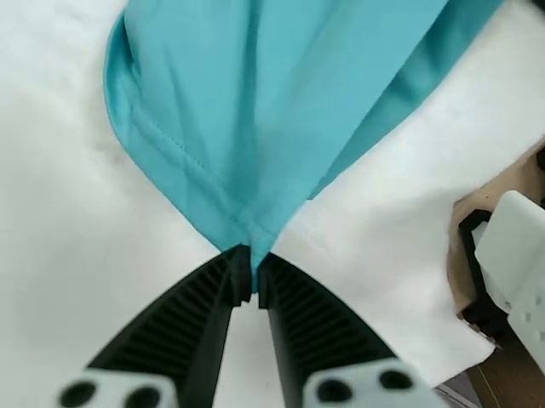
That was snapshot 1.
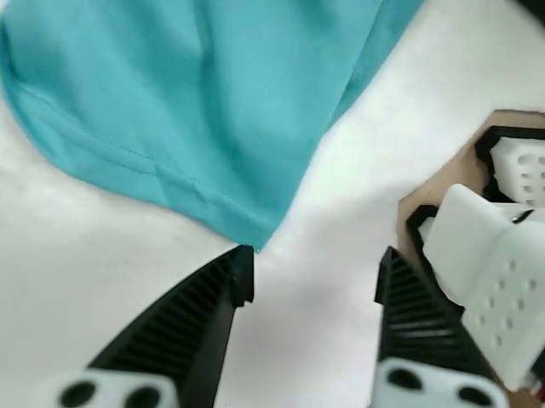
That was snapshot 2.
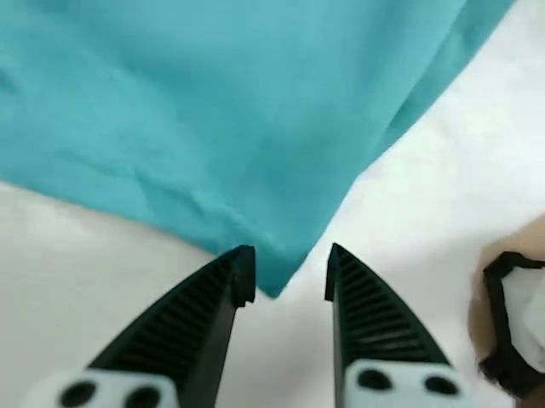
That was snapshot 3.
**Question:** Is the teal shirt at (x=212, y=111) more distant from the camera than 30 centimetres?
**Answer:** No.

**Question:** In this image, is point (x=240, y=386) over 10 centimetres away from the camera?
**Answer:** Yes.

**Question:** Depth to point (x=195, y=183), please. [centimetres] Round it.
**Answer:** 16 centimetres.

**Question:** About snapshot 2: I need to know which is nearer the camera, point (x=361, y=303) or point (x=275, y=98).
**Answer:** Point (x=275, y=98).

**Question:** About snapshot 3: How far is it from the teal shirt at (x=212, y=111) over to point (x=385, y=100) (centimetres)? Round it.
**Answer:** 7 centimetres.

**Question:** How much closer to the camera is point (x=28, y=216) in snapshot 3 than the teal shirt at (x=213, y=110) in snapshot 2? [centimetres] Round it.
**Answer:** 3 centimetres.

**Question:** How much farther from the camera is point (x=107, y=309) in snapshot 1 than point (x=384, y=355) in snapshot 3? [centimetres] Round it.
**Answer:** 19 centimetres.

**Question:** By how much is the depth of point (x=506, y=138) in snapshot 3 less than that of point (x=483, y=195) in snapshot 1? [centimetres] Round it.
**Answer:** 7 centimetres.

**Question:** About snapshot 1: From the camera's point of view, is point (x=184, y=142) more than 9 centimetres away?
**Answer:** Yes.

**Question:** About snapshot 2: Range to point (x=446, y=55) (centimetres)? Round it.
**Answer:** 18 centimetres.

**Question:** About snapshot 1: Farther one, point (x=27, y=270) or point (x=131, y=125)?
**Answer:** Point (x=27, y=270).

